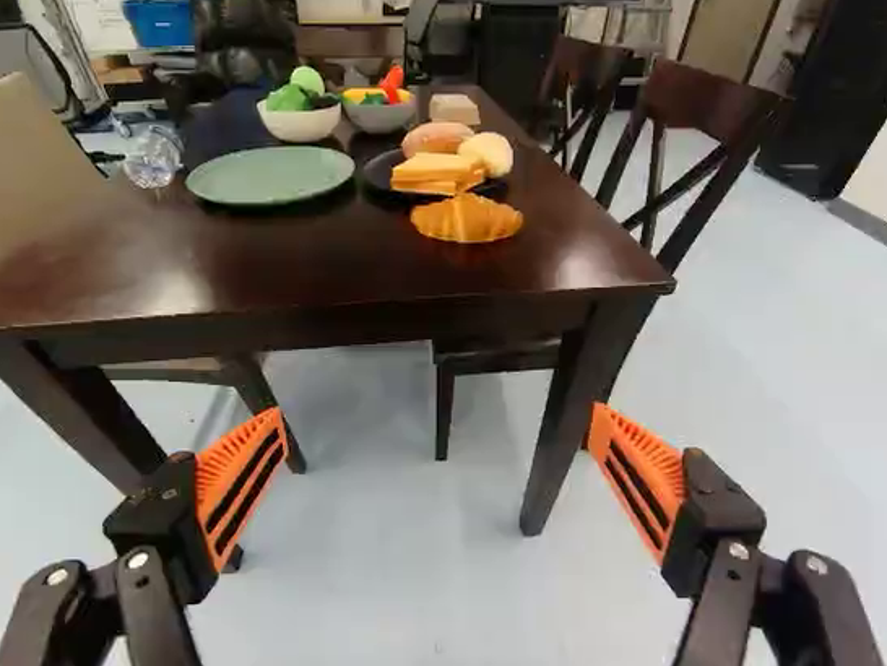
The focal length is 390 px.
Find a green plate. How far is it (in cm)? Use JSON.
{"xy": [263, 176], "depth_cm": 63.6}
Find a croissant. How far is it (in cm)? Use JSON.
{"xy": [470, 216], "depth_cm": 47.3}
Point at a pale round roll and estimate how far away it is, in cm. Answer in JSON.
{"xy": [488, 147], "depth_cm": 62.6}
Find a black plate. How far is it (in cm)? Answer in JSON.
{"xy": [376, 172], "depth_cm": 63.6}
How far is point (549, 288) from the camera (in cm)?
41.8
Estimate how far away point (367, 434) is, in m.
1.098
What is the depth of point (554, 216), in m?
0.549
